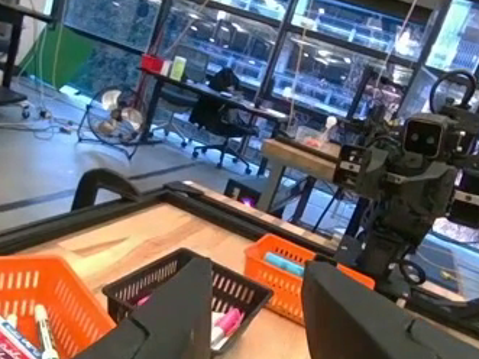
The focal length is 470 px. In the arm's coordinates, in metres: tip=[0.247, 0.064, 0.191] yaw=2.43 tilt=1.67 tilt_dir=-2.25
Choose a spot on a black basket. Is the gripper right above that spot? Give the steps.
Black basket: pixel (238, 294)
Spot straight below the gripper: below the picture
Gap right in the picture ≈ 0.056 m
Gap up in the picture ≈ 0.353 m
Picture right, in the arm's axes = (cos(yaw), sin(yaw)) = (cos(2.43), sin(2.43)) = (-0.757, 0.653)
Picture up, in the arm's axes = (-sin(yaw), cos(yaw)) = (-0.653, -0.757)
Move = gap right × picture right + gap up × picture up = 0.056 × (-0.757, 0.653) + 0.353 × (-0.653, -0.757) = (-0.273, -0.231) m
Goal = tip + move = (0.247, 0.064) + (-0.273, -0.231) = (-0.026, -0.167) m
Length of the move = √((-0.273)² + (-0.231)²) = 0.358 m
Lined up (within 0.02 m)? 0.358 ≥ 0.02, so no
